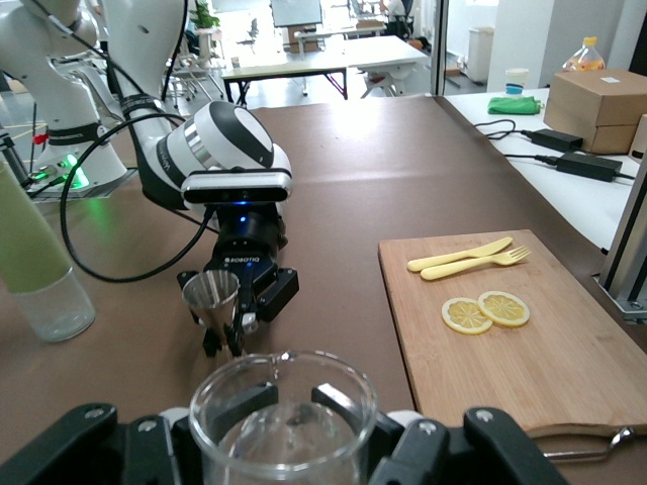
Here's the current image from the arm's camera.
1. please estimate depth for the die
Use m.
The camera can't see the die from here.
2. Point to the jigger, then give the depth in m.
(213, 299), 0.319 m
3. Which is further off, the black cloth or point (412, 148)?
This image doesn't seem to have a black cloth in it.
